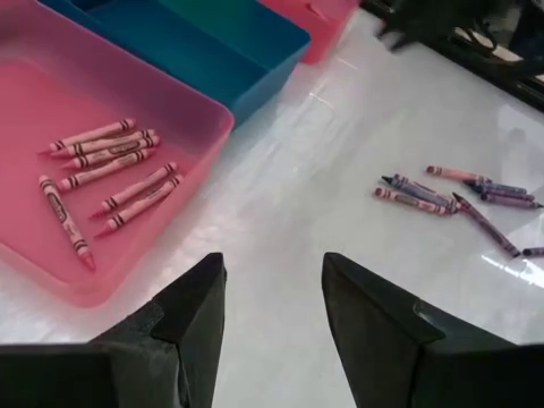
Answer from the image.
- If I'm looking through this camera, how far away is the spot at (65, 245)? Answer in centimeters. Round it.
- The spot at (65, 245) sits about 26 centimeters away.
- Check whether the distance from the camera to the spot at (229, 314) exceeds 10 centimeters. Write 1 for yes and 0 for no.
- 1
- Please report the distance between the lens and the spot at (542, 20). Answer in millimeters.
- Estimated at 297 millimeters.
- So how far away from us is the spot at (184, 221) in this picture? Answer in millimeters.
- That's 303 millimeters.
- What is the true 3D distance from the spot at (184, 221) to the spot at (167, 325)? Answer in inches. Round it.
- 10 inches
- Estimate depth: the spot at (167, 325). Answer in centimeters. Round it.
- The depth is 6 centimeters.
